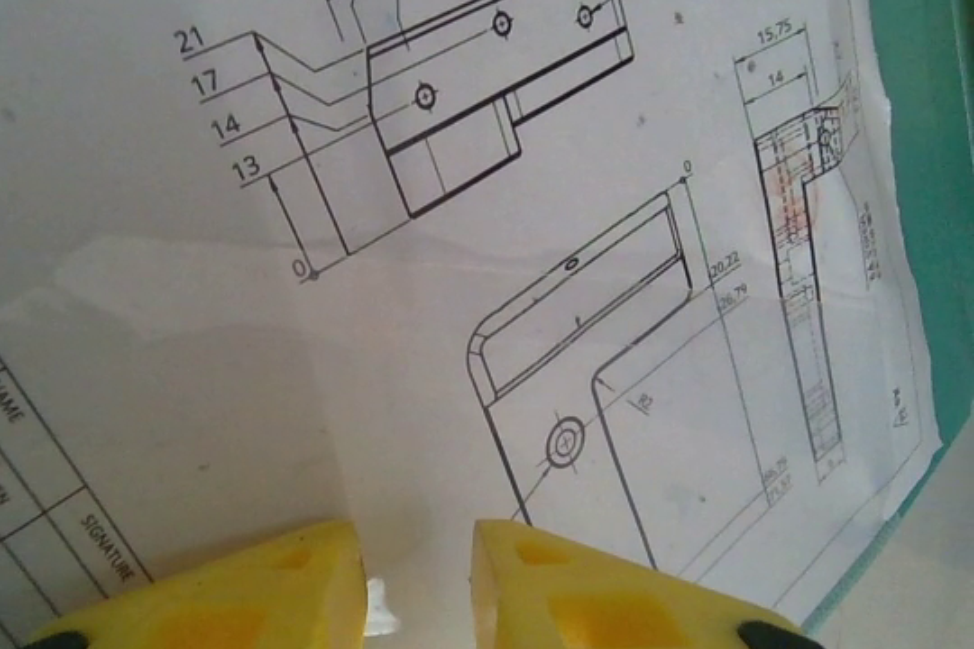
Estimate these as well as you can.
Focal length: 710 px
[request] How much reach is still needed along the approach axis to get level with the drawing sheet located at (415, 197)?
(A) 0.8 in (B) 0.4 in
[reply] A
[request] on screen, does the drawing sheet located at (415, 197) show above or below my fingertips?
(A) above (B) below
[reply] A
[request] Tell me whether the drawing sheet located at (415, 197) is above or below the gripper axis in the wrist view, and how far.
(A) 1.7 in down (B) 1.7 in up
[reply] B
